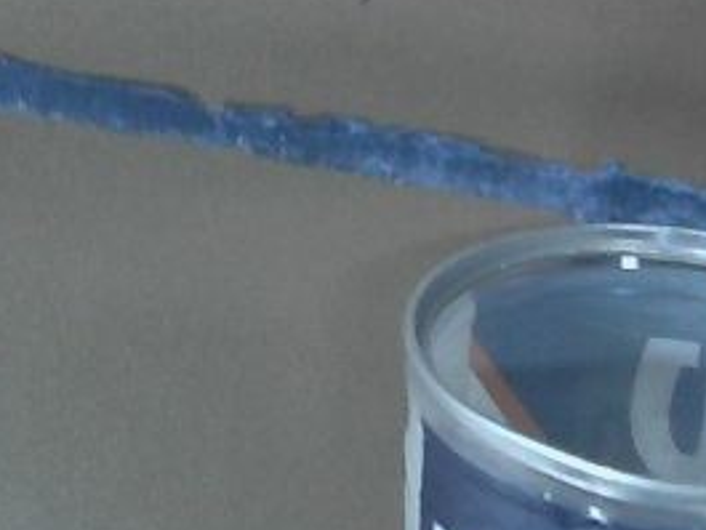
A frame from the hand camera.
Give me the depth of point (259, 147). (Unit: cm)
21.7 centimeters

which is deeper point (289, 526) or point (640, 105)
point (289, 526)

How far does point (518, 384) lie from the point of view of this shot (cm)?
20.7 centimeters

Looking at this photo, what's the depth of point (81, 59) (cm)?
21.9 centimeters

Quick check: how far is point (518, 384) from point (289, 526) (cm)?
6.6 centimeters

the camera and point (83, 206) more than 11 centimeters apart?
yes

